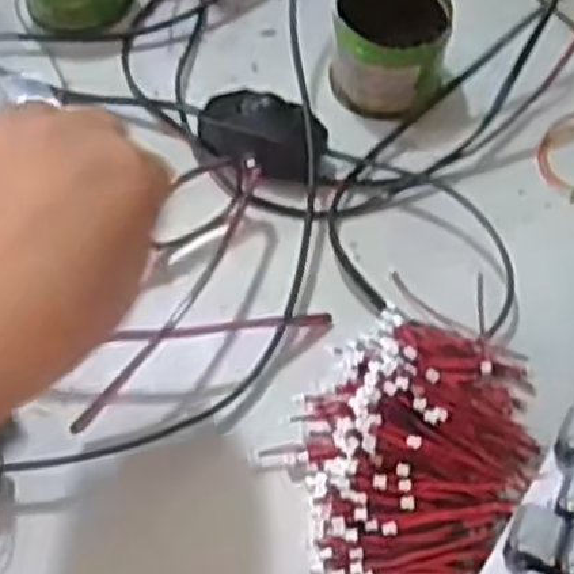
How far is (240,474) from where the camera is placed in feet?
1.33

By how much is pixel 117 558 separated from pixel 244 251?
0.15 metres

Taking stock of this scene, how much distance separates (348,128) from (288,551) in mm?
213

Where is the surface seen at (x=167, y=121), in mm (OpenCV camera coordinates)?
(-60, -83, 492)

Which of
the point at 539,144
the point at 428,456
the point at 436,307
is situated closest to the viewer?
the point at 428,456

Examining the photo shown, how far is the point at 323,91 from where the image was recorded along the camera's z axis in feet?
1.65

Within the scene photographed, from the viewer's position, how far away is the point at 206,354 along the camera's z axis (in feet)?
1.42

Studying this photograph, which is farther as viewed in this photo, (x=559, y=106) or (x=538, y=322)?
(x=559, y=106)

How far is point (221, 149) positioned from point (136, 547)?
0.18 m

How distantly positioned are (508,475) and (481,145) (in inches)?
6.30

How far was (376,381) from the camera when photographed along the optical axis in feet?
1.27

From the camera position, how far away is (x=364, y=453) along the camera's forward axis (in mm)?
386

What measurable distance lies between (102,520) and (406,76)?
24.8 cm

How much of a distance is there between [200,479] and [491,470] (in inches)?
4.71

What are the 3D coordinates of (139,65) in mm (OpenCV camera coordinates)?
(-77, -116, 511)

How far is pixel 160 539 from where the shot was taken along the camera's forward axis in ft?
1.30

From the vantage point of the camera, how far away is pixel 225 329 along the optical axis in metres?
0.44

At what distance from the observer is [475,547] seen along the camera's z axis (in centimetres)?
37.6

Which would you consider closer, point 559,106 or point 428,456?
point 428,456

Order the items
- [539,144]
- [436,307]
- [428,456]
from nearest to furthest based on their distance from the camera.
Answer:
[428,456], [436,307], [539,144]

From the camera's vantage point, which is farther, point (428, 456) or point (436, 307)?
point (436, 307)

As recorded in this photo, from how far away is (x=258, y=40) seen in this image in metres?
0.52

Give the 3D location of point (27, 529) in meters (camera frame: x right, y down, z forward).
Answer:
(-0.104, 0.097, 0.396)
